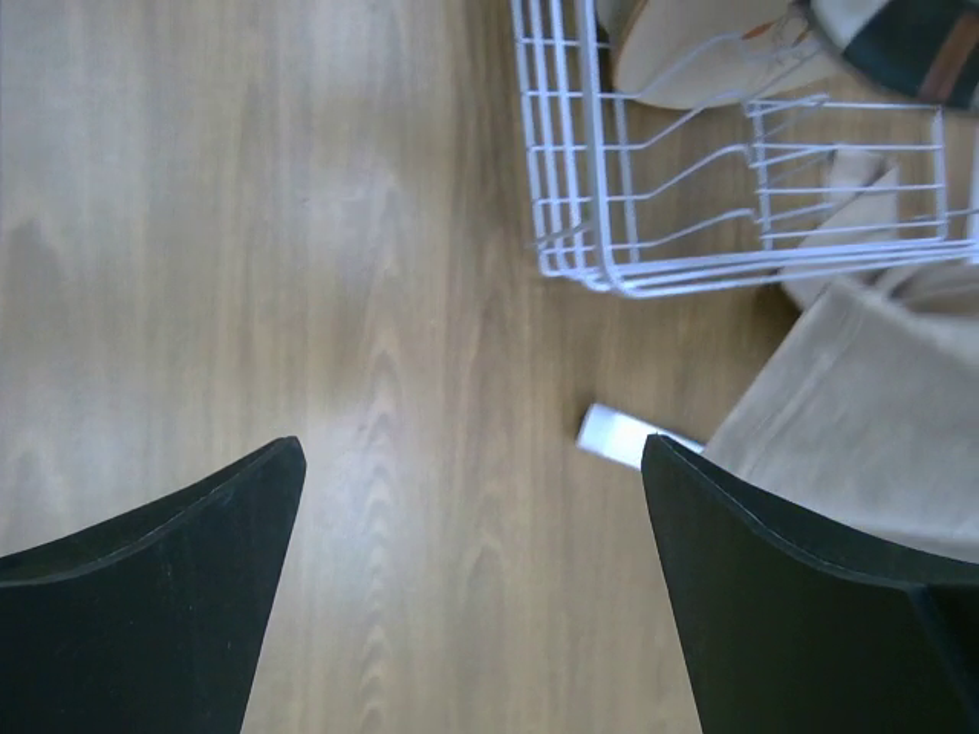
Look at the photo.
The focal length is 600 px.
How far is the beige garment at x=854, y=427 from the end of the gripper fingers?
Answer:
approximately 137 mm
